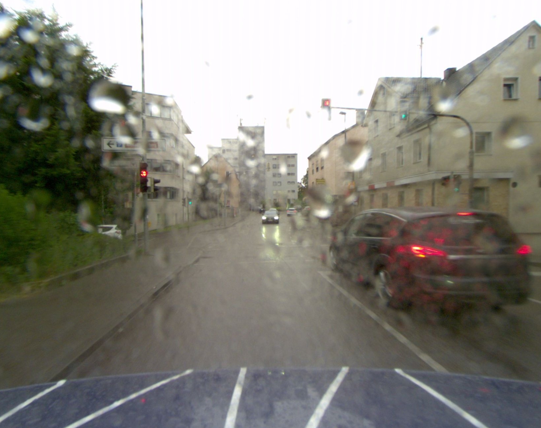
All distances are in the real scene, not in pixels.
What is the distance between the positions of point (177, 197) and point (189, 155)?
944 centimetres

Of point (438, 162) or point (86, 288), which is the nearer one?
point (86, 288)

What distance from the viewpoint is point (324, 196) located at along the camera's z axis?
127ft

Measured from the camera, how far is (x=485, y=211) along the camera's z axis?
56.4ft

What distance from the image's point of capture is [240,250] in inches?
531

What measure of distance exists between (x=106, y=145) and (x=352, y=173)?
92.2ft

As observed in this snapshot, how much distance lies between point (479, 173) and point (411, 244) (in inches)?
601

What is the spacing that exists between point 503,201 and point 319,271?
1374cm

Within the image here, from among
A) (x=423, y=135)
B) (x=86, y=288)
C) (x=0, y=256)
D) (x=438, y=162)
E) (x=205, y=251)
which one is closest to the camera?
(x=0, y=256)

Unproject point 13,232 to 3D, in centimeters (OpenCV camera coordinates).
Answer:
(-508, 36, 550)

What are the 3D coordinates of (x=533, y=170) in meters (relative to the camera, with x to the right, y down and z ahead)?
(13.47, -2.25, 16.91)

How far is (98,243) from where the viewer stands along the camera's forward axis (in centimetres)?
972

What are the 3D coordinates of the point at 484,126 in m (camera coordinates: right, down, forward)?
(10.90, -4.48, 16.64)

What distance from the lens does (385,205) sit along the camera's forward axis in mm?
23313

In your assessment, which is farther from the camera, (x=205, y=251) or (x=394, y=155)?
(x=394, y=155)

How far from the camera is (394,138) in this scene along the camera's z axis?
2136cm

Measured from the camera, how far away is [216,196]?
145 ft

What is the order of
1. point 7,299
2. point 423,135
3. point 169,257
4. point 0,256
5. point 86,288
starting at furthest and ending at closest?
point 423,135, point 169,257, point 86,288, point 0,256, point 7,299

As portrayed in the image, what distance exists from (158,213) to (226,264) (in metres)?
23.7

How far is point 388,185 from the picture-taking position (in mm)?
21752

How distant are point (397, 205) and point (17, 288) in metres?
20.7

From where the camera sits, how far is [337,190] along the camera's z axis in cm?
3396
